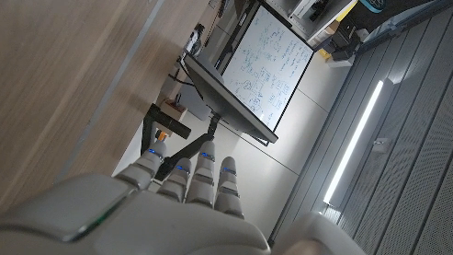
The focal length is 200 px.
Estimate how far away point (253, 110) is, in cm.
219.9
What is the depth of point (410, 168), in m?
1.466
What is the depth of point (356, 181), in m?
1.817
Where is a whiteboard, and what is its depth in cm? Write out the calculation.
Location: (264, 72)
Opposite edges: (235, 50), (297, 84)
Apparent size = sqrt((297 - 235)^2 + (84 - 50)^2) = 71 px
Real size: about 77.0 cm
Depth = focal length * real size / apparent size = 200 * 77.0 / 71 = 216.9 cm
